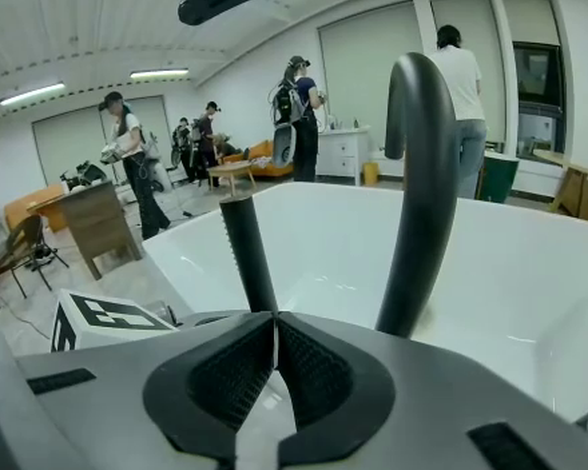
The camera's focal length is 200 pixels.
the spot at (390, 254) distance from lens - 0.723 m.
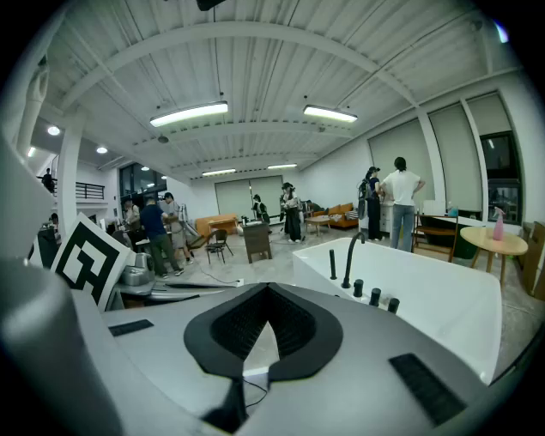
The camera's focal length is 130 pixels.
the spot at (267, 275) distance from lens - 1.900 m.
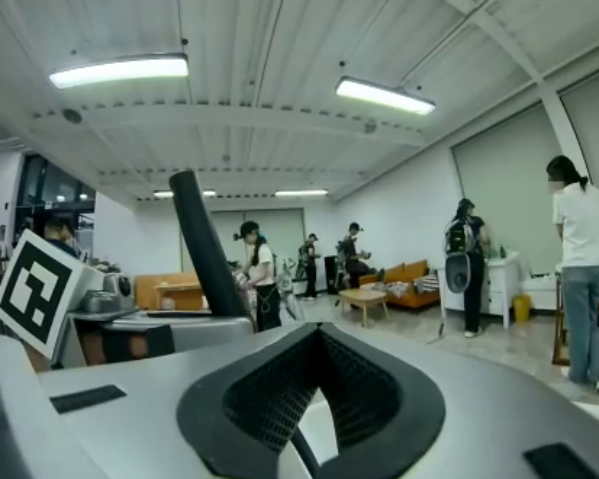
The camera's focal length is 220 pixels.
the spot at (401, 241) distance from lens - 3.905 m.
